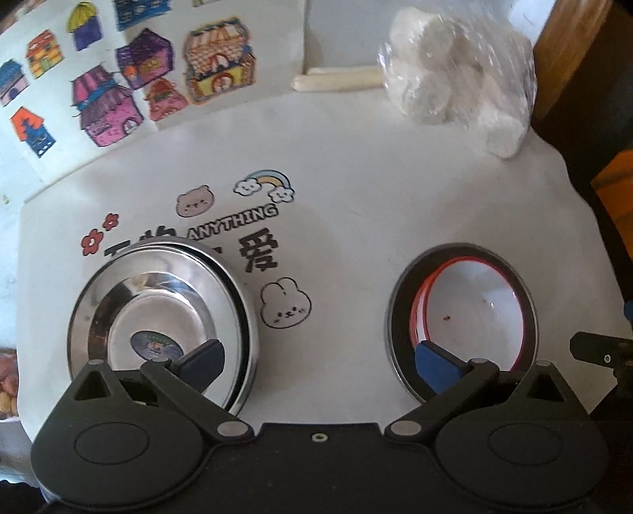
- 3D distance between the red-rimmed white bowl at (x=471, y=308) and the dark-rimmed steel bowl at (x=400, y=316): 9.9 centimetres
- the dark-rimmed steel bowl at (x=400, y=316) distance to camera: 18.7 centimetres
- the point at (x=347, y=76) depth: 32.6 centimetres
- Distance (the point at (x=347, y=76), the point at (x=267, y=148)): 15.3 centimetres
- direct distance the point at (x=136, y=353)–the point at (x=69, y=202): 23.5 centimetres
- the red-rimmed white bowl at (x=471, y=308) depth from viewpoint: 23.9 centimetres
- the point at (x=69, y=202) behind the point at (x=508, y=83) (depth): 4.3 centimetres
